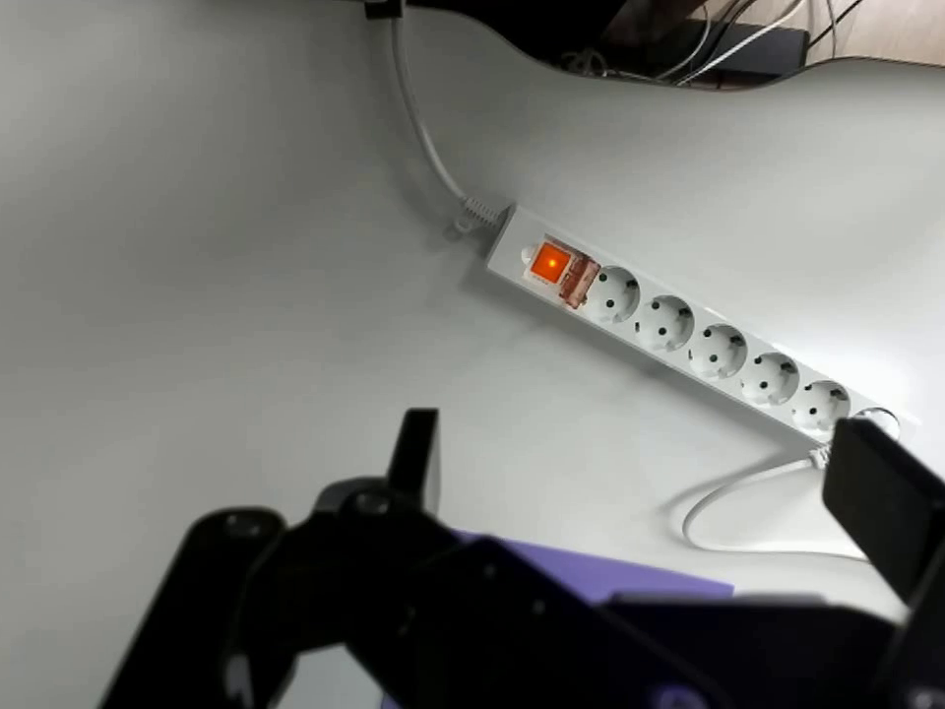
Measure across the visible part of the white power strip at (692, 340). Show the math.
True span ≈ 4.8 cm
Edges: (677, 370), (710, 308)
Apparent span = sqrt((710 - 677)^2 + (370 - 308)^2) = 70 px
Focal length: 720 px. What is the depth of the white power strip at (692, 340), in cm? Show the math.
Depth = focal length * true span / apparent span = 720 * 4.8 / 70 = 49.4 cm
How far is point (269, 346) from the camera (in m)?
0.526
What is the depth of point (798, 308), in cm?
52.1
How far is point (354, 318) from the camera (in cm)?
52.1
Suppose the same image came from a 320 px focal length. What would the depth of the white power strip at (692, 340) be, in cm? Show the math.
Depth = focal length * true span / apparent span = 320 * 4.8 / 70 = 21.9 cm
